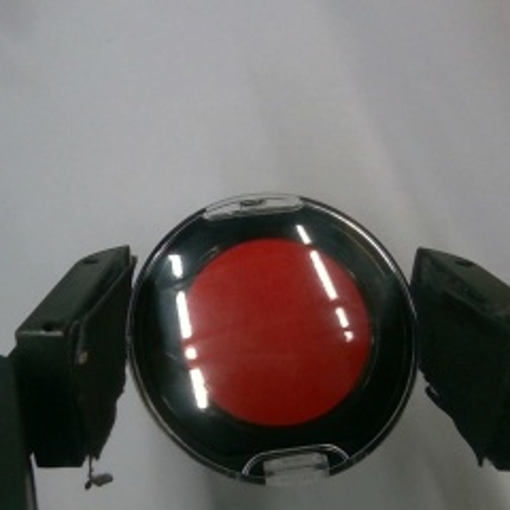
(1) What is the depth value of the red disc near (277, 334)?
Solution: Close to 3.2in.
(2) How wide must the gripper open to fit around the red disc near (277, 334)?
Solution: About 1.3in across.
